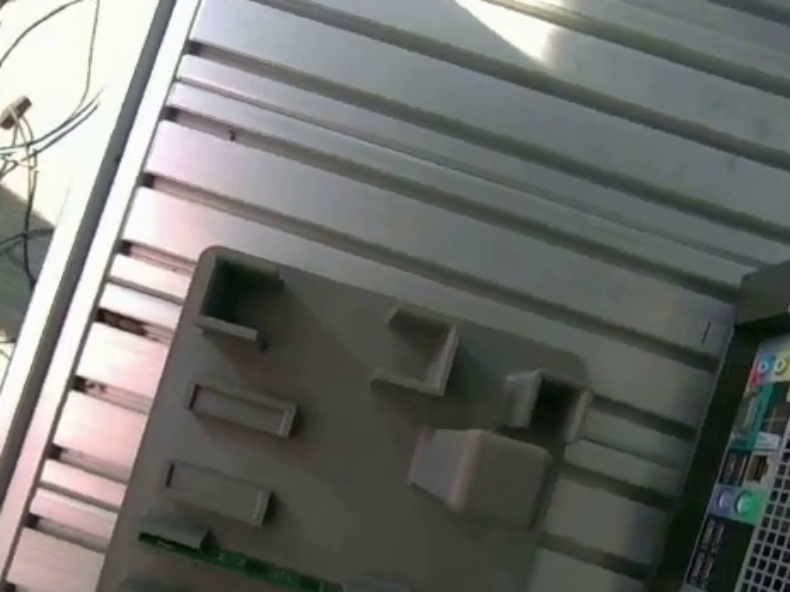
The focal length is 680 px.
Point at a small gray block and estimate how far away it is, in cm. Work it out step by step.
Position in the image: (482, 473)
Endpoints: (465, 518), (489, 433)
Span in the image = sqrt((489 - 465)^2 + (518 - 433)^2) = 88 px
True span: about 2.9 cm
Distance = focal length * true span / span in the image = 680 * 2.9 / 88 = 22.4 cm
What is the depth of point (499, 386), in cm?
35.8
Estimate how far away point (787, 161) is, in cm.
36.6
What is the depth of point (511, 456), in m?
0.221
